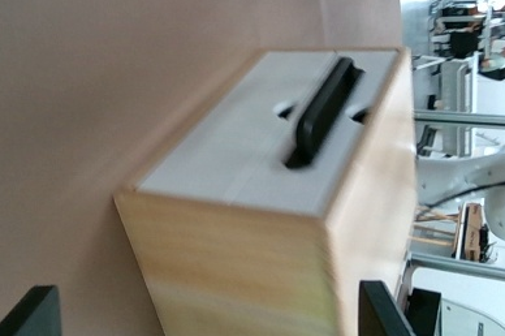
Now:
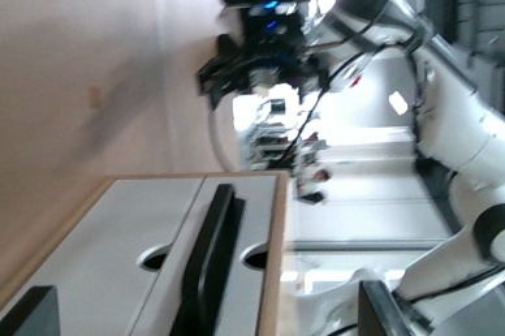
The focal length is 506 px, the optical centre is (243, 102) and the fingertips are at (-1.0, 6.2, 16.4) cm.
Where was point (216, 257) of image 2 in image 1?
[324, 110]
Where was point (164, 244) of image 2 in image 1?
[294, 100]
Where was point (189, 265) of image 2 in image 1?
[304, 114]
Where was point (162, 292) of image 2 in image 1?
[286, 132]
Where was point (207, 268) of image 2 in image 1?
[315, 117]
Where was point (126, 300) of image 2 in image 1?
[263, 135]
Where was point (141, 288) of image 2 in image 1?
[274, 129]
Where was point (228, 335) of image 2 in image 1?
[325, 161]
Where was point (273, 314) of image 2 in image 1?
[363, 151]
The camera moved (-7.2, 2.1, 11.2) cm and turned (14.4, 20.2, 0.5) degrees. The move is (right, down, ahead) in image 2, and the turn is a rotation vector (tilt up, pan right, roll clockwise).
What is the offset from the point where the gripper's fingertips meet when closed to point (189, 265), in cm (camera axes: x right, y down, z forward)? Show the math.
Match in image 1: (304, 114)
Lens distortion: small
With the camera's turn undone = (304, 114) rotated by (-14.4, -20.2, -0.5) degrees = (122, 248)
Shift in x = 122 − 189 = -67 px
Pixels from centre = 122 − 243 = -121 px
Depth = (focal length × move right − pixels from centre × move ahead) / shift = (506 × (-7.2) − (-121) × 11.2) / (-67) = (-3643.2 − (-1355.2)) / (-67) = -2288 / (-67) = 34.1 cm
Right of the camera = (x − centre x) × depth / focal length = (189 − 243) × 34.1 / 506 = -3.6 cm
Down from the camera = (y − centre y) × depth / focal length = (265 − 102) × 34.1 / 506 = 11.0 cm
From the fingertips = (right, down, depth) − fingertips = (-3.6, 11.0, 34.1) − (-1.0, 6.2, 16.4) = (-2.6, 4.8, 17.7) cm
Between the fingers? no
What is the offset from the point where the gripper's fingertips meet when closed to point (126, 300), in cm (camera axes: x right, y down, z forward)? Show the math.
Match in image 1: (263, 135)
Lens distortion: small
With the camera's turn undone = (263, 135) rotated by (-14.4, -20.2, -0.5) degrees = (75, 275)
Shift in x = 75 − 126 = -51 px
Pixels from centre = 75 − 243 = -168 px
Depth = (focal length × move right − pixels from centre × move ahead) / shift = (506 × (-7.2) − (-168) × 11.2) / (-51) = (-3643.2 − (-1881.6)) / (-51) = -1761.6 / (-51) = 34.5 cm
Right of the camera = (x − centre x) × depth / focal length = (126 − 243) × 34.5 / 506 = -8.0 cm
Down from the camera = (y − centre y) × depth / focal length = (300 − 102) × 34.5 / 506 = 13.5 cm
From the fingertips = (right, down, depth) − fingertips = (-8.0, 13.5, 34.5) − (-1.0, 6.2, 16.4) = (-7.0, 7.3, 18.1) cm
Between the fingers? no
